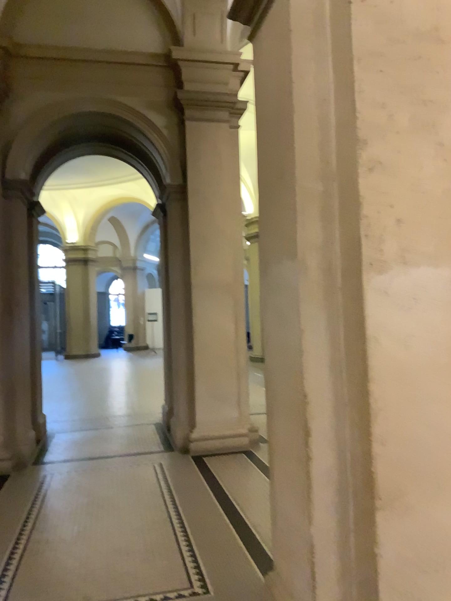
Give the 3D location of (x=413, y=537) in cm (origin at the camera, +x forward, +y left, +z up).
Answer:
(194, -73, -94)

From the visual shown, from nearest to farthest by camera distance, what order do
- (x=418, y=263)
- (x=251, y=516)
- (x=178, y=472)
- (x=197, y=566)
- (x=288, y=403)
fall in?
(x=418, y=263) < (x=288, y=403) < (x=197, y=566) < (x=251, y=516) < (x=178, y=472)

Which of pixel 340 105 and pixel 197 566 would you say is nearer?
pixel 340 105

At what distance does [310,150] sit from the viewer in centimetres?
212

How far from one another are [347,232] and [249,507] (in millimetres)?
2819

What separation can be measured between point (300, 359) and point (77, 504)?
2957 millimetres

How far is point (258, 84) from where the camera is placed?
2.33 meters

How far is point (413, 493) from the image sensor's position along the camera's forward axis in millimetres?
1947

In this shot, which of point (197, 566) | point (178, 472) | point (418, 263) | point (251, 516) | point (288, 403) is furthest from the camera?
point (178, 472)

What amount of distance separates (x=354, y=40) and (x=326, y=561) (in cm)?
208

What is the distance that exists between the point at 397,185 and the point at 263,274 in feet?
2.43

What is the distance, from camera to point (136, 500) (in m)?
4.22

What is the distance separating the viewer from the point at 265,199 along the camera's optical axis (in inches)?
93.1

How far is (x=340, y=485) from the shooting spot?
206 cm

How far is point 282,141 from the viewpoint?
229 centimetres

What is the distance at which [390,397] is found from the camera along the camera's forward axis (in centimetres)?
194

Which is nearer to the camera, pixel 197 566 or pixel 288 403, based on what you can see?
pixel 288 403

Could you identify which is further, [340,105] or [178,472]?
[178,472]

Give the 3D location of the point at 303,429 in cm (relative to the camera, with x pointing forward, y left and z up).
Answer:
(208, -33, -56)

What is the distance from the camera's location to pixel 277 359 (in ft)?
7.69

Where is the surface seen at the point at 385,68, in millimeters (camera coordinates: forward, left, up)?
(2004, -644, 905)

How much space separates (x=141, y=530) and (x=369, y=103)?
3215mm

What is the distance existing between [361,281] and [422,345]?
0.36 metres
